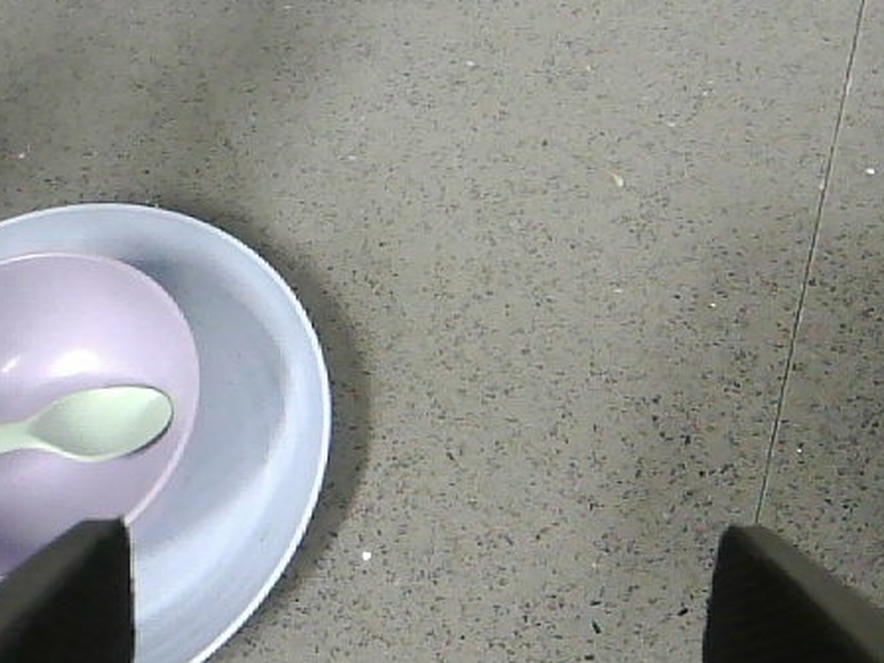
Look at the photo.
The horizontal offset in the image from the tool tip to the spoon at pixel (95, 425) is 13.6 cm to the left.
The distance from the fingertips to the bowl at pixel (32, 330) is 35.4 cm.
The distance from the camera to the spoon at pixel (95, 425) is 40.6 cm.
